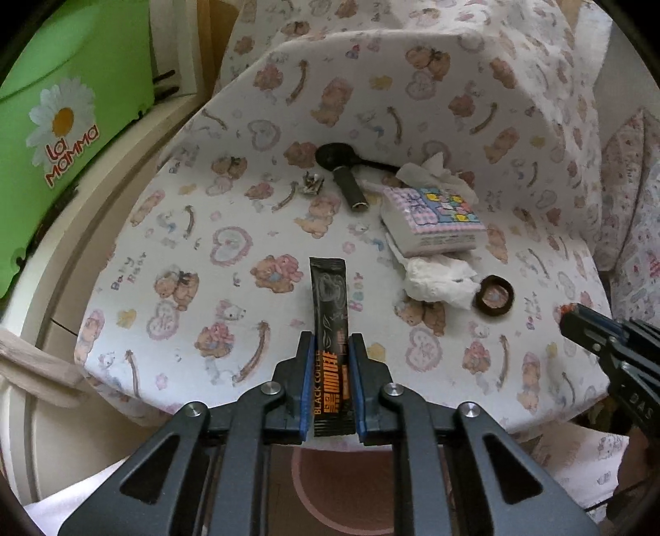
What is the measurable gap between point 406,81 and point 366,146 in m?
0.077

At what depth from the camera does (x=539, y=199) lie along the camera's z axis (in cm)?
22.1

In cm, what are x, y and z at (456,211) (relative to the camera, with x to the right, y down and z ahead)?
(9.8, -4.9, 17.2)

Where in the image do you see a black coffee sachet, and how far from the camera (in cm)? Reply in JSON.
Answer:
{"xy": [330, 330], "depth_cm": 12.5}

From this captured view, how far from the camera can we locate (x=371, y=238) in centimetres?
18.9

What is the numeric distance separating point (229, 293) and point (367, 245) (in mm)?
103

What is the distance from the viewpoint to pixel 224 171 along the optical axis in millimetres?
218

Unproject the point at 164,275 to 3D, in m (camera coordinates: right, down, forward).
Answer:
(-0.120, 0.000, 0.158)

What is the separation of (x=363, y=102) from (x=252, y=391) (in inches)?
8.71

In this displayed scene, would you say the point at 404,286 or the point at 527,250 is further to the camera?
the point at 527,250

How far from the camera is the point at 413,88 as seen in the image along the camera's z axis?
16.2 centimetres

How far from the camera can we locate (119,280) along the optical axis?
0.151 metres

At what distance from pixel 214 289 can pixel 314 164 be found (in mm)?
150

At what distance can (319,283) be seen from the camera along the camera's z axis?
0.459 ft

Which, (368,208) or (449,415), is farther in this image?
(368,208)

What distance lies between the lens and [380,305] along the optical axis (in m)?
0.161

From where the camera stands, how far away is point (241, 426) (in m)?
0.062

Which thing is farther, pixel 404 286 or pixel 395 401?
pixel 404 286
